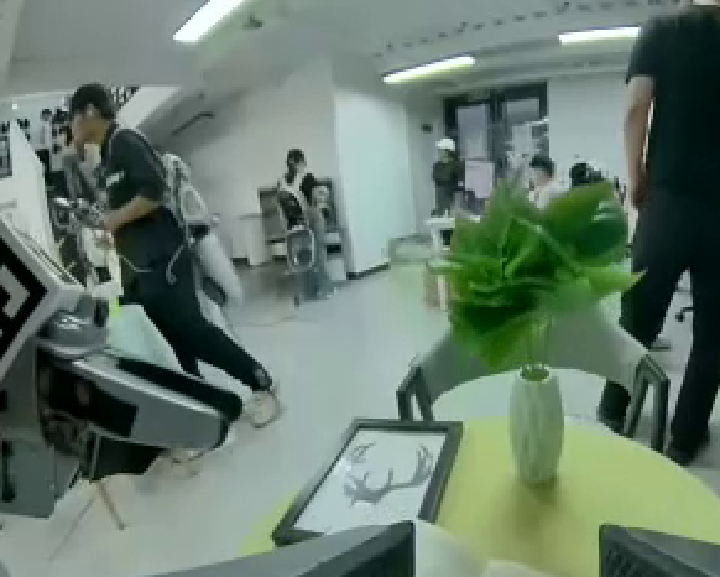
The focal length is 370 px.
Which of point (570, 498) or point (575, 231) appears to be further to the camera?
point (570, 498)

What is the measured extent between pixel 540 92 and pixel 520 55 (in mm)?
963

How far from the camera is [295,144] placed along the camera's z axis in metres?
4.846

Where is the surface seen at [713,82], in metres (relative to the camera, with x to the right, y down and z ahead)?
(0.860, -0.615, 0.653)

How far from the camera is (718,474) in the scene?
0.750 metres

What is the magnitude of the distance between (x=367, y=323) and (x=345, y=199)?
2.058 m

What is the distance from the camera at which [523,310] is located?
0.206 meters

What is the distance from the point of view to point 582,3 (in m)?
2.924

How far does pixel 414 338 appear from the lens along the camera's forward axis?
8.646ft

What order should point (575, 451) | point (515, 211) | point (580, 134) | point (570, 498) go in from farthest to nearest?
point (580, 134)
point (575, 451)
point (570, 498)
point (515, 211)

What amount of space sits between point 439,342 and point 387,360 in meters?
1.588

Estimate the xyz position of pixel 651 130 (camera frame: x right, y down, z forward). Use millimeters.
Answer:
(797, -512, 845)

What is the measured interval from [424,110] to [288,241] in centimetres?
301.4

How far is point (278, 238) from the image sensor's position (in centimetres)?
458.5

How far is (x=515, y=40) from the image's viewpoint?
359.6 centimetres

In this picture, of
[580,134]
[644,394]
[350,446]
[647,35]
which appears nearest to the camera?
[350,446]

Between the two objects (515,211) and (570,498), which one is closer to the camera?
(515,211)

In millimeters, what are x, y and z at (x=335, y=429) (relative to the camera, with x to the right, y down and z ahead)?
(-142, 659, 1769)

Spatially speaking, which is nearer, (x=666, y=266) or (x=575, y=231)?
(x=575, y=231)

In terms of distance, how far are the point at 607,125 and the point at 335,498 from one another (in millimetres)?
5616

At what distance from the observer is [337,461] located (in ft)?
1.406

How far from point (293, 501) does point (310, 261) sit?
12.400ft

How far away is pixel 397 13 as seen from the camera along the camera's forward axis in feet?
11.517
